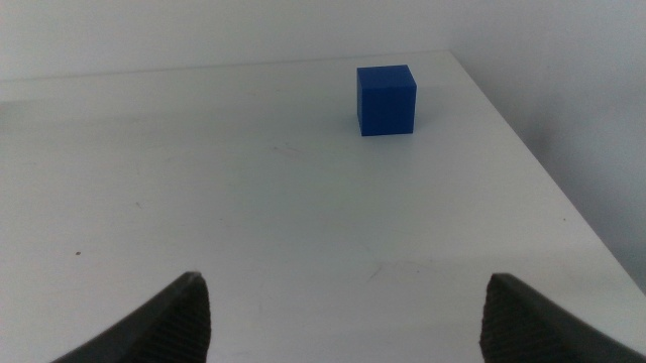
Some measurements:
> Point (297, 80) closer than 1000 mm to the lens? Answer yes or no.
Yes.
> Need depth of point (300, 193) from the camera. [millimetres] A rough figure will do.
381 mm.
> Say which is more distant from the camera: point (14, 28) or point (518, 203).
Point (14, 28).
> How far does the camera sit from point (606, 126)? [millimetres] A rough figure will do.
511 mm.
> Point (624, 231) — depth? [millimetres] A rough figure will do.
490 mm.
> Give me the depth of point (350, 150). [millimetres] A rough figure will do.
431 mm.
